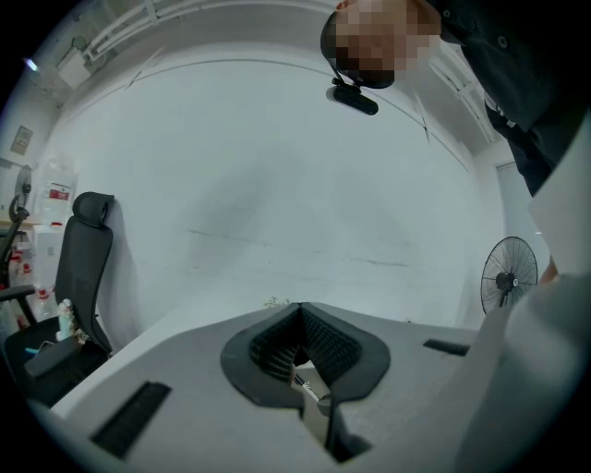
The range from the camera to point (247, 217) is 20 in.
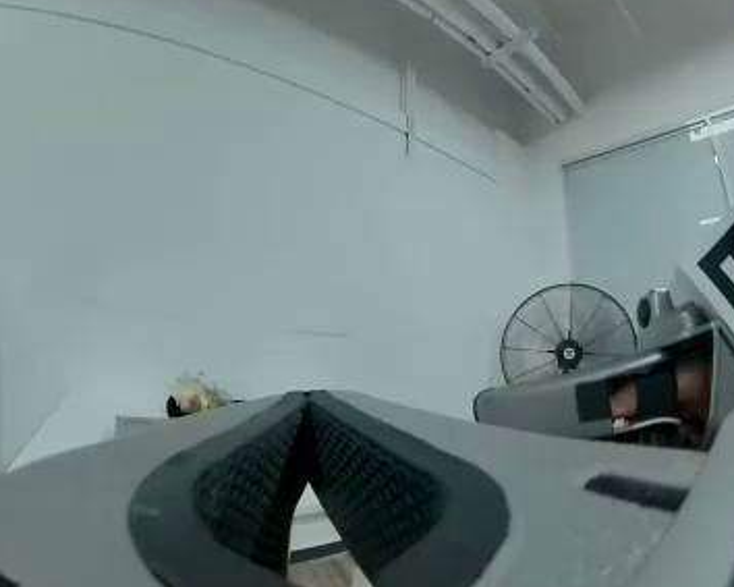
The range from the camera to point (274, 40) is 48 in.
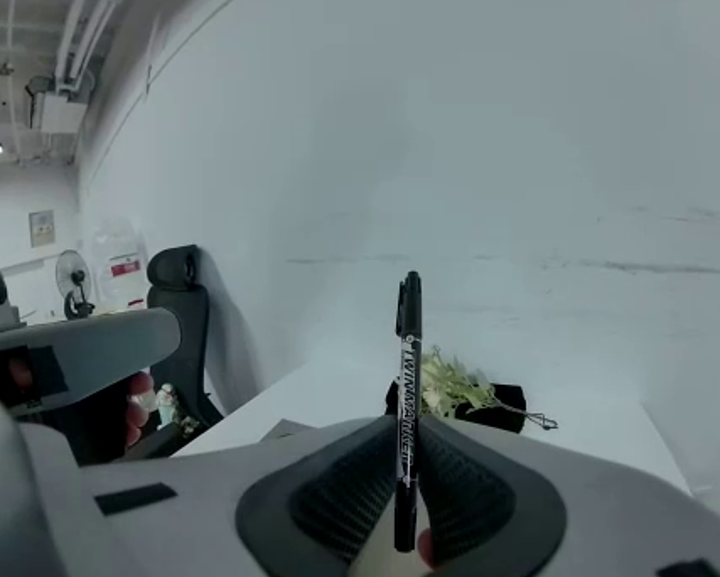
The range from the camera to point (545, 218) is 15 in.
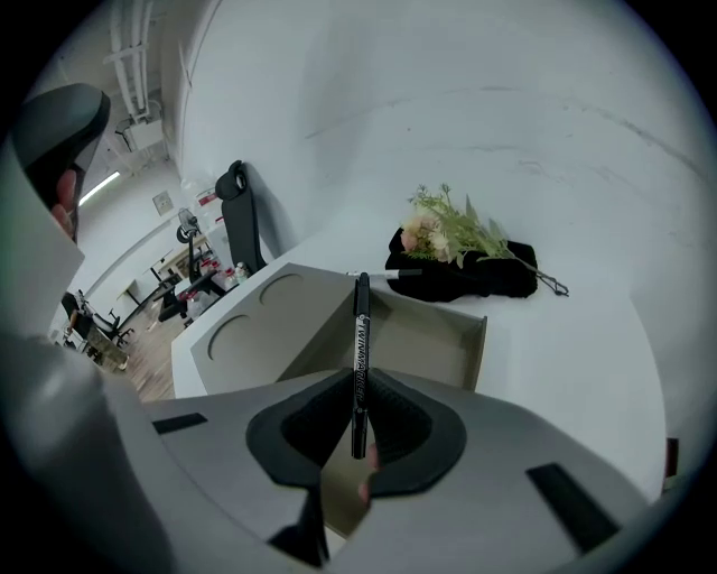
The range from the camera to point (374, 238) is 18 in.
